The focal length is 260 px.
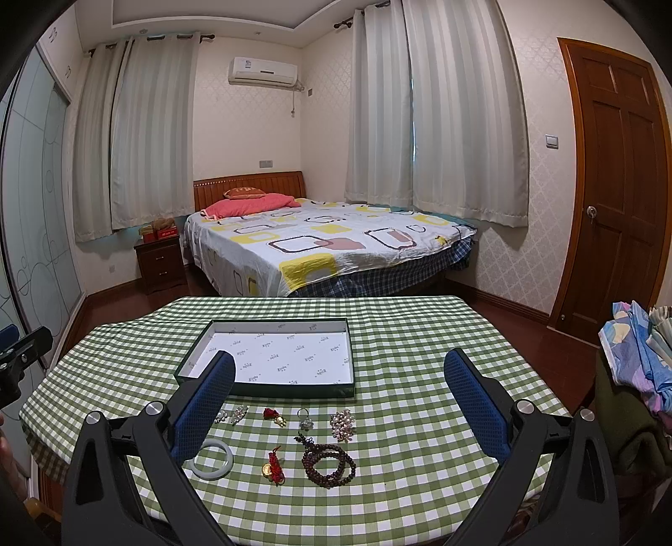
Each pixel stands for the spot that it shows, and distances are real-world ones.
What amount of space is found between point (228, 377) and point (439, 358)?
0.472 metres

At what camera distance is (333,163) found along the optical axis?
8.625 feet

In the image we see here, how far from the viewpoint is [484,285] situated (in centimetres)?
169.3

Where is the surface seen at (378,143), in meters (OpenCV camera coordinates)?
(0.339, -1.183, 1.970)

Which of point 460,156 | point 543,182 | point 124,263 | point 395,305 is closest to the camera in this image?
point 395,305

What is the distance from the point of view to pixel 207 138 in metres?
2.210

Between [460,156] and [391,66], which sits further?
[391,66]

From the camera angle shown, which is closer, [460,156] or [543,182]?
[543,182]

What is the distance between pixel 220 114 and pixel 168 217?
127.5 cm

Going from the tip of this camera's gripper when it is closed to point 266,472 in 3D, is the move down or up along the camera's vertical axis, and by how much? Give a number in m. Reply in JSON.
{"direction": "down", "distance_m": 0.215}

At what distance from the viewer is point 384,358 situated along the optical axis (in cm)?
49.2

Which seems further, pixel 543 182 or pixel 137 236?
pixel 137 236

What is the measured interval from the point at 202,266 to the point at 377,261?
1488mm

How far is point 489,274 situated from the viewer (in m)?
1.644

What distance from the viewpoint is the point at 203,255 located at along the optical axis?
173.2 centimetres

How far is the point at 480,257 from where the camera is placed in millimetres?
1669

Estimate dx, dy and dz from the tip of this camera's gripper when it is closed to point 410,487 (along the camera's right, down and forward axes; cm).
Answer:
(8.9, 22.3, 10.7)

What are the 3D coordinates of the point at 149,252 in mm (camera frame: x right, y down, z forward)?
(-1697, -257, 1848)

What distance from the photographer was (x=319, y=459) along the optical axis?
0.287 metres

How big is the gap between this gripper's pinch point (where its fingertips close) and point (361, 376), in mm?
353

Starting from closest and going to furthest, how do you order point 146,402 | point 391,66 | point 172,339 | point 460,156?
1. point 146,402
2. point 172,339
3. point 460,156
4. point 391,66

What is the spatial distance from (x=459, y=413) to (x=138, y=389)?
59.8 centimetres

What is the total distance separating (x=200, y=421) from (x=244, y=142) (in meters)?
3.111

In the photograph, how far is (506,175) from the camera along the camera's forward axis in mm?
1276

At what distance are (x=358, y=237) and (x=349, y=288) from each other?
346 millimetres

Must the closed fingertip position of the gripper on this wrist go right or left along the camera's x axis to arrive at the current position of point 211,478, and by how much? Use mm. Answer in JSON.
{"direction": "left", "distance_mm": 170}

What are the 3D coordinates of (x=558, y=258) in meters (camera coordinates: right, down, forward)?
(1.413, -0.149, 1.197)
